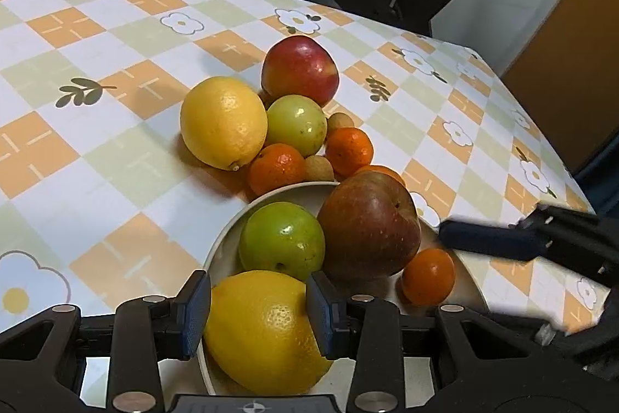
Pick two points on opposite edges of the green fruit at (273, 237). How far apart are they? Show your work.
Actual size ≈ 4.4 cm
Edges: (242, 231), (324, 247)
Apparent size = √((324 − 242)² + (247 − 231)²) = 84 px
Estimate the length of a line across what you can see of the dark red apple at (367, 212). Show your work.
Actual size ≈ 5.9 cm
Edges: (363, 173), (375, 278)
Apparent size = √((375 − 363)² + (278 − 173)²) = 106 px
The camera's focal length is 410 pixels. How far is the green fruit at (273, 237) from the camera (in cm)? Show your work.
Depth = focal length × actual size / apparent size = 410 × 4.4 / 84 = 21.5 cm
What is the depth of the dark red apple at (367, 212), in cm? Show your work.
Depth = focal length × actual size / apparent size = 410 × 5.9 / 106 = 22.8 cm
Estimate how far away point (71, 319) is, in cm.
9.2
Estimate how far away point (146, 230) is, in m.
0.227
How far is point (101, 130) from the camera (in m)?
0.262
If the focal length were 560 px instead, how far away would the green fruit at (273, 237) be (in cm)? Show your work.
Depth = focal length × actual size / apparent size = 560 × 4.4 / 84 = 29.3 cm
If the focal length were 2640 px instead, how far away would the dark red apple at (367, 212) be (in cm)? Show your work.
Depth = focal length × actual size / apparent size = 2640 × 5.9 / 106 = 146.9 cm
